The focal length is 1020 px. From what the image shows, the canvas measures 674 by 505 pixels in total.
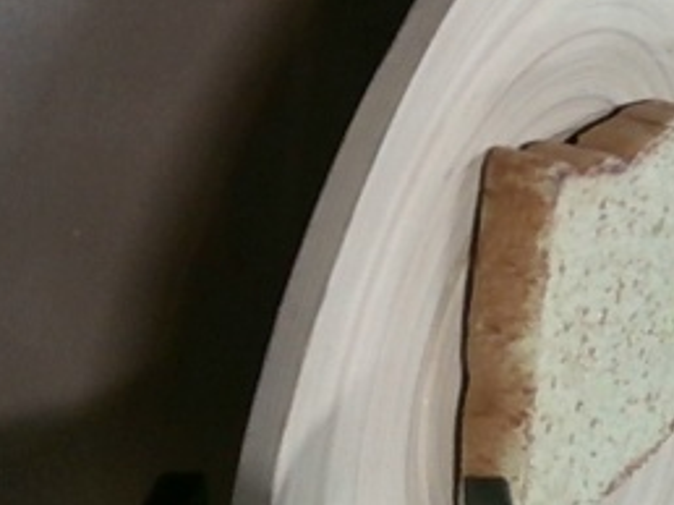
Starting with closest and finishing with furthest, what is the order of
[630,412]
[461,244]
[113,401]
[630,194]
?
[113,401] < [461,244] < [630,194] < [630,412]

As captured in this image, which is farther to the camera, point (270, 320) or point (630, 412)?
point (630, 412)

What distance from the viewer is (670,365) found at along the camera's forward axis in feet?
1.015

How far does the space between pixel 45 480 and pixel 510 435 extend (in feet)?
0.368

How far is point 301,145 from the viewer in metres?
0.207

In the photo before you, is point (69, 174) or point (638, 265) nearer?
point (69, 174)

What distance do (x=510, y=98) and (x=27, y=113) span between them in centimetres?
11.1

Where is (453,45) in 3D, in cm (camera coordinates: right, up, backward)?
(2.0, 3.5, -16.9)

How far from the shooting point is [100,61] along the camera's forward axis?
0.535ft

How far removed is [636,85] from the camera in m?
0.283

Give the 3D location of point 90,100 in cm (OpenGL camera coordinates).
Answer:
(-3.9, 2.4, -16.3)

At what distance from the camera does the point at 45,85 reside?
156 mm

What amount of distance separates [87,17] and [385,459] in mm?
112

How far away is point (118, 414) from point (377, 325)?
4.9cm

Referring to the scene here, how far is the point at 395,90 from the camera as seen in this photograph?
5.86 inches

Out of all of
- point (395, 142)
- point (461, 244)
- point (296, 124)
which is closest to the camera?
point (395, 142)

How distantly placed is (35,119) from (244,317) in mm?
65

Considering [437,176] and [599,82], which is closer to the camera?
[437,176]

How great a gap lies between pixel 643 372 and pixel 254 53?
167mm

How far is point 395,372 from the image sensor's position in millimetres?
215

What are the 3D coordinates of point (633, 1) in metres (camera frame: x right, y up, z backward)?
(0.077, 0.065, -0.255)

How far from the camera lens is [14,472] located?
16.9cm

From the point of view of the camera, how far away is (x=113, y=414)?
18.3cm
